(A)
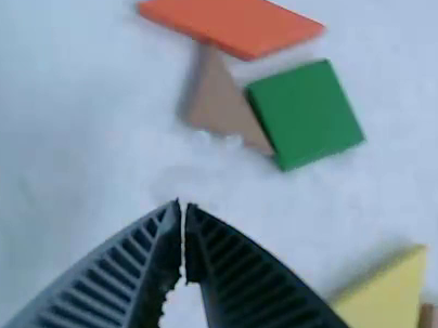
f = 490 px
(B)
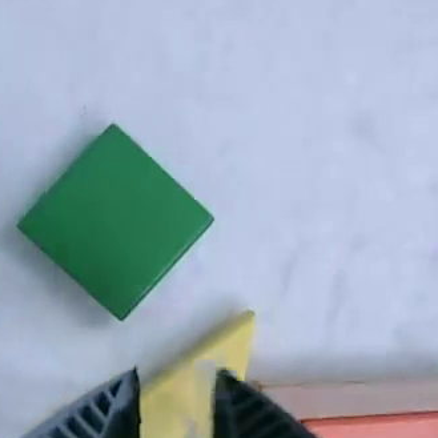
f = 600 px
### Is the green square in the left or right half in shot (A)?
right

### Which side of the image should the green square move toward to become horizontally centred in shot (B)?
right

